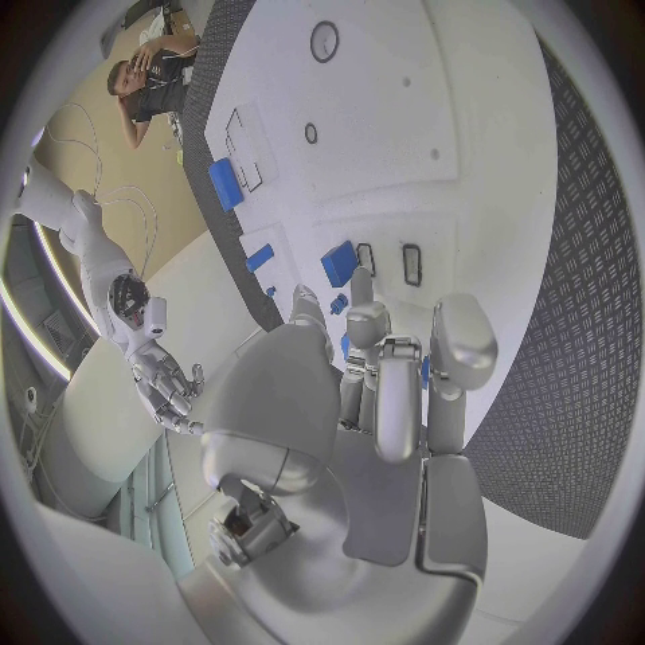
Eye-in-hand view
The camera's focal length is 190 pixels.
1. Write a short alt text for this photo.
A fisheye view of a robot hand reaching over a white table with blue objects on it.
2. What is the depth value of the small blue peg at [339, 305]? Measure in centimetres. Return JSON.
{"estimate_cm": 18.4}
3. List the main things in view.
A robot hand, another robot arm, a white surface, blue blocks, dark-outlined shapes and a seated person are in view.
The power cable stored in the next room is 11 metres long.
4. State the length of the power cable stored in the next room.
The power cable is 11 metres long.
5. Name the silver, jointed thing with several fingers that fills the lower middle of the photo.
A robot hand
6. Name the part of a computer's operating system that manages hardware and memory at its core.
The kernel
